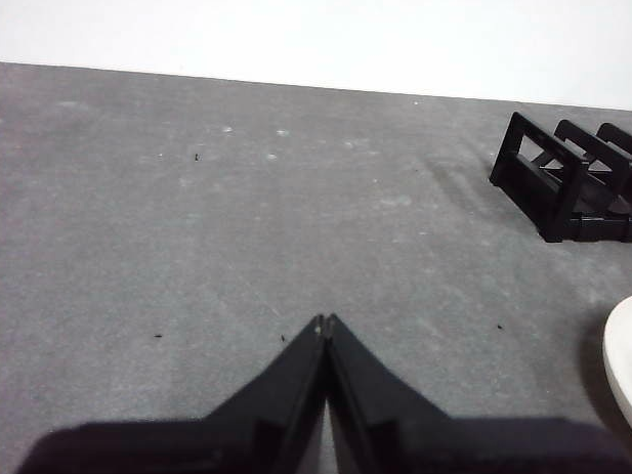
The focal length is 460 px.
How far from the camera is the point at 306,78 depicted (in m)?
0.718

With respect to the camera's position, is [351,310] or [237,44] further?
[237,44]

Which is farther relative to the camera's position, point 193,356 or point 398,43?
point 398,43

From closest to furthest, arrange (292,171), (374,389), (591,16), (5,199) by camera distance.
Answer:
1. (374,389)
2. (5,199)
3. (292,171)
4. (591,16)

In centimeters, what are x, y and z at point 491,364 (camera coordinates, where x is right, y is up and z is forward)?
(10.8, -7.9, 28.6)

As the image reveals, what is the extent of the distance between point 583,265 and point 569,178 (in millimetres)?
74

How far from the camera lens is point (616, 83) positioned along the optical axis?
793 mm

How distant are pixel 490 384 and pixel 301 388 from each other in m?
0.220

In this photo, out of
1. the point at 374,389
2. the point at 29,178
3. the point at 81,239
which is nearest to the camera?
the point at 374,389

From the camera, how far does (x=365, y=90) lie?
740 mm

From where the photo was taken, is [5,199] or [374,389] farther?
[5,199]

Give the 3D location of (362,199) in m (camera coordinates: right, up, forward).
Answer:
(0.044, 0.036, 0.441)

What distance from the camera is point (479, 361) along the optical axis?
28.6cm

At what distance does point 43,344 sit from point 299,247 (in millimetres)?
179

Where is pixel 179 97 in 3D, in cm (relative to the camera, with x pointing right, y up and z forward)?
(-17.6, 18.1, 60.8)

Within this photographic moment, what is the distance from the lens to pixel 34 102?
539mm

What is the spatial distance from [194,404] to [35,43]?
0.618 meters

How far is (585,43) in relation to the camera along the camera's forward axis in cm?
74.5

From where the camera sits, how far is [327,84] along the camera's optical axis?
72.8cm

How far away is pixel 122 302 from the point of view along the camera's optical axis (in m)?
0.293

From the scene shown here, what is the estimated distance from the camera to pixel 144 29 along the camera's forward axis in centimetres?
64.8

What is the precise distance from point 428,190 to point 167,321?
0.294 metres

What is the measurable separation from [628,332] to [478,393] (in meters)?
0.112
